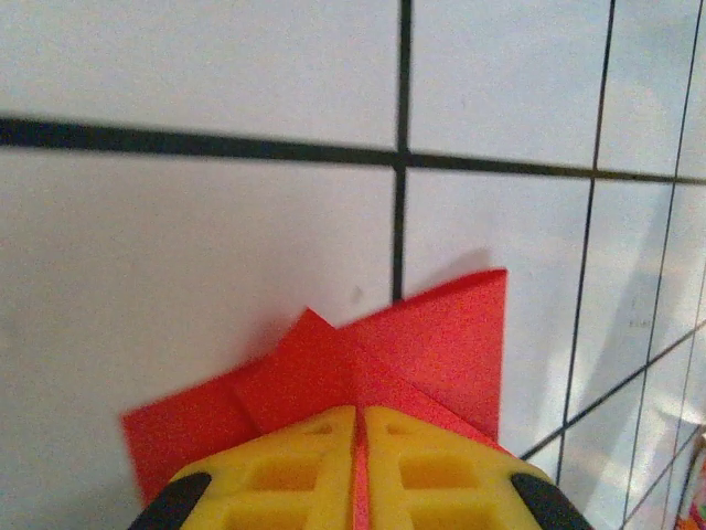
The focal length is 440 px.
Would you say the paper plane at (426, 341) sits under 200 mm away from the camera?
yes
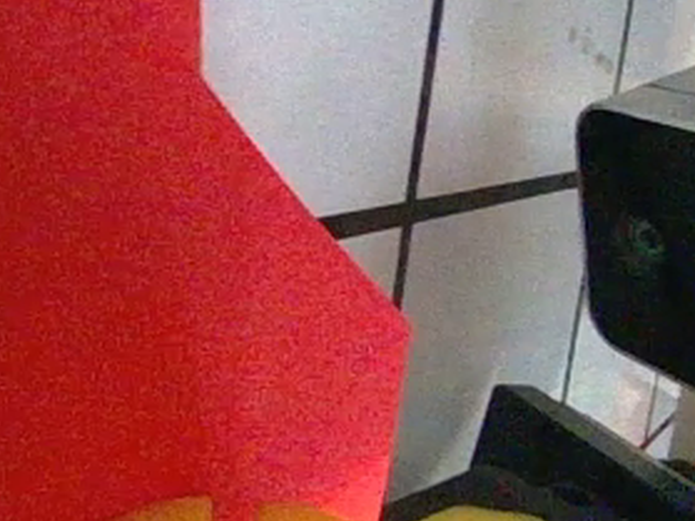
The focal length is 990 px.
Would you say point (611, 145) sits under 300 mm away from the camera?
yes
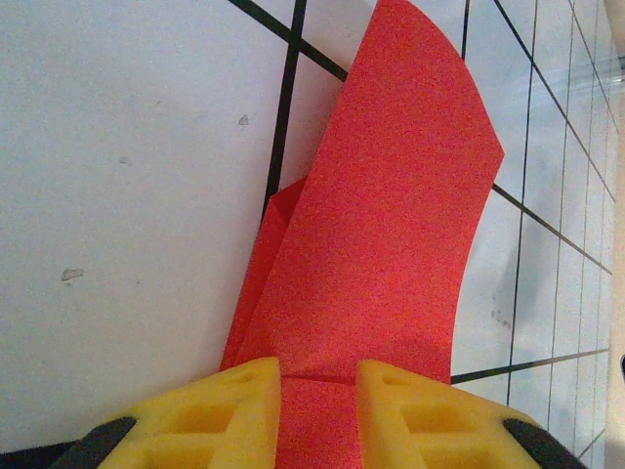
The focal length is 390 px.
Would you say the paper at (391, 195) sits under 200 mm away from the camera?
yes
